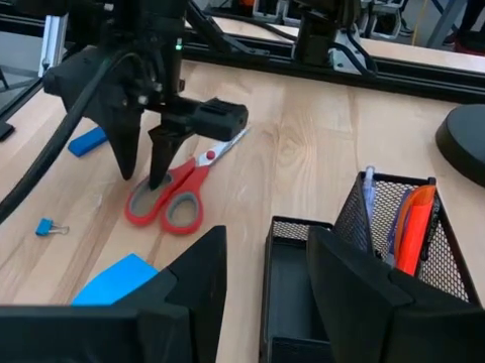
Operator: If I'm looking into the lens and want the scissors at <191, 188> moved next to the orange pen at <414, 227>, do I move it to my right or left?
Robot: left
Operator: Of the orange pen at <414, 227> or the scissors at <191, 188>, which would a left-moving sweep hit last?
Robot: the scissors
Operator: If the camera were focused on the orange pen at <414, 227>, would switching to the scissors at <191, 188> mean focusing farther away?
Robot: yes
